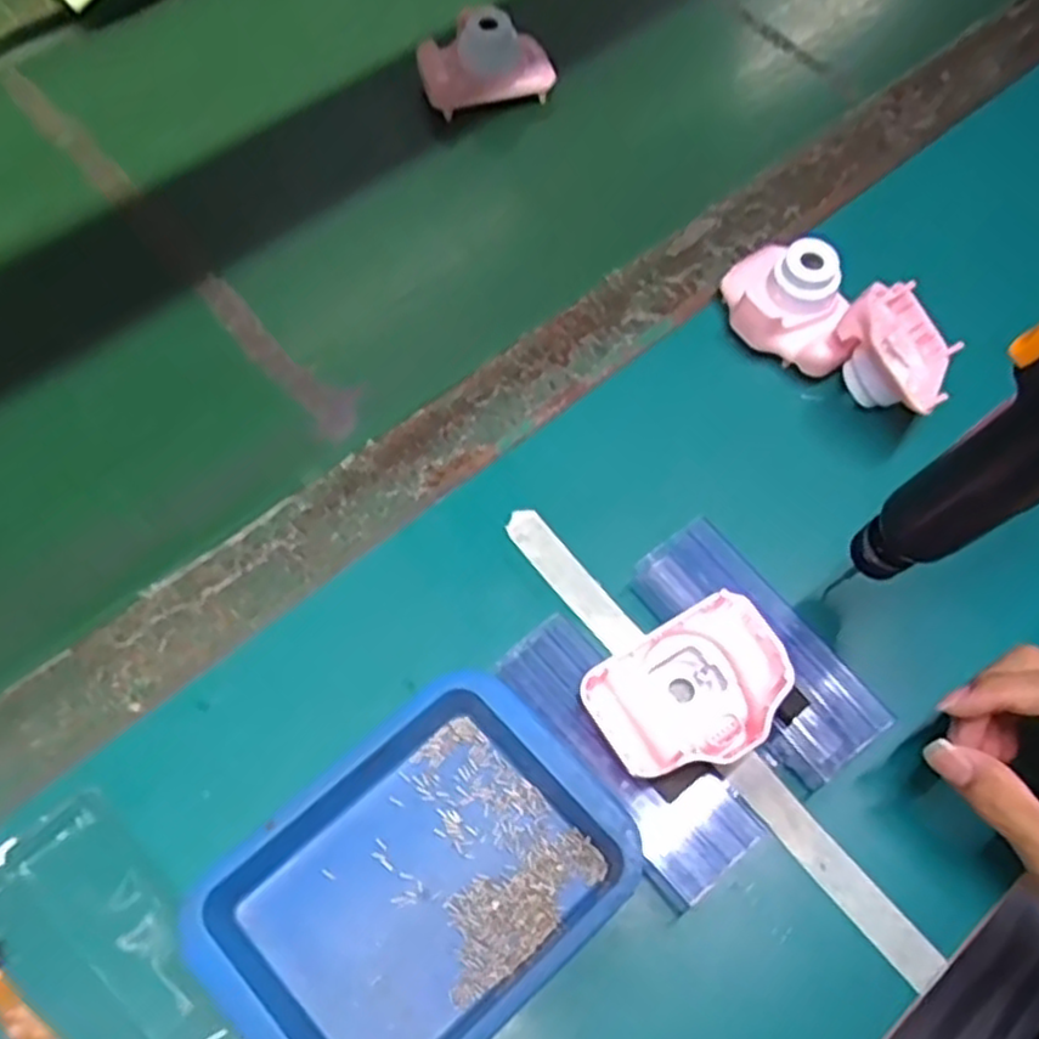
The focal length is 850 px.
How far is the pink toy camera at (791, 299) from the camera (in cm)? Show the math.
Endpoints: (808, 236), (809, 377)
Actual span: about 7.6 cm
Apparent span = sqrt((809 - 808)^2 + (377 - 236)^2) = 141 px
Depth = focal length * actual span / apparent span = 850 * 7.6 / 141 = 45.8 cm
